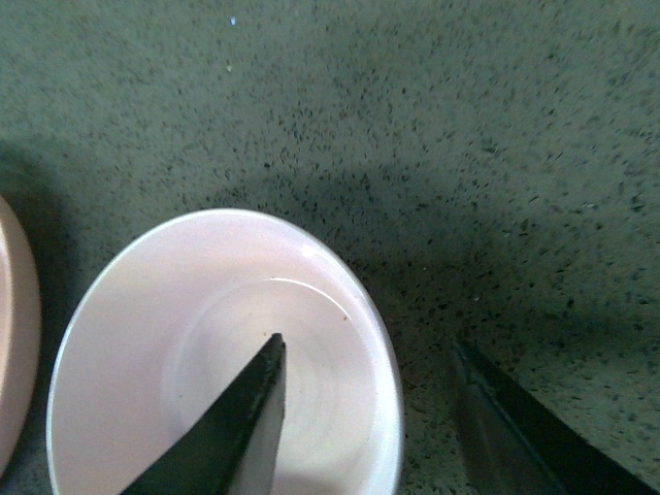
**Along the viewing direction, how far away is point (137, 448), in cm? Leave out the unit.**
15

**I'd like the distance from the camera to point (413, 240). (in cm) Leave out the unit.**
15

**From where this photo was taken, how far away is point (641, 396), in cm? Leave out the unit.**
12

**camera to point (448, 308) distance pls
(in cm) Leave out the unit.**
14

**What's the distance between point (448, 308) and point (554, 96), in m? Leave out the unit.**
0.09

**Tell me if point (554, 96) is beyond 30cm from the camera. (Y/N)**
N

